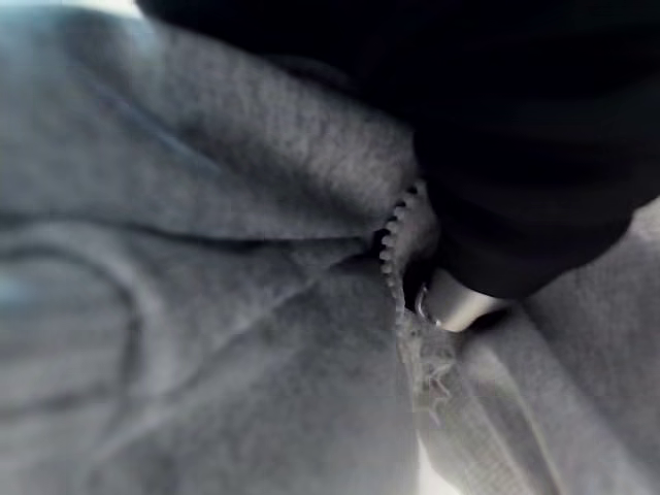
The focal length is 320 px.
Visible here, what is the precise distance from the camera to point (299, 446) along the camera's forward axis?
0.309 feet

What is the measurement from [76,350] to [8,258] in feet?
0.09

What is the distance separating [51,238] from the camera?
0.263 feet

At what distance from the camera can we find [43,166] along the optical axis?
80 mm

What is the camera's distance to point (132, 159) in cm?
9.2

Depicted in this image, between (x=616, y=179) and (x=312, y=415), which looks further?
(x=312, y=415)

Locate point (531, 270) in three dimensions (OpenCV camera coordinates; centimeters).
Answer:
(5.1, 0.1, 8.5)

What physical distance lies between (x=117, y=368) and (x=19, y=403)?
0.02m

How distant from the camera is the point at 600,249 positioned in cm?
8.2

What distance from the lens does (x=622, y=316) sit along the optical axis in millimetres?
103

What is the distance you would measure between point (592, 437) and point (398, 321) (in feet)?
0.25

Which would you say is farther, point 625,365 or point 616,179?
point 625,365

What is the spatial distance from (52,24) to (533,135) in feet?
0.38

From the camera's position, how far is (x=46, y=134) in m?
0.08

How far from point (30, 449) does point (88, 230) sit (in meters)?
0.05

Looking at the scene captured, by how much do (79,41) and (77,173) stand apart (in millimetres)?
34

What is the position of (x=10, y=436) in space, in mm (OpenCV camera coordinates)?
(-70, 37, 69)

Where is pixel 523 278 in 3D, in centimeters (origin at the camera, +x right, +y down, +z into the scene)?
(5.1, 0.4, 8.8)

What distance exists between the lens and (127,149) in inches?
3.59

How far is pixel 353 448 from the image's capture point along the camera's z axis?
84mm
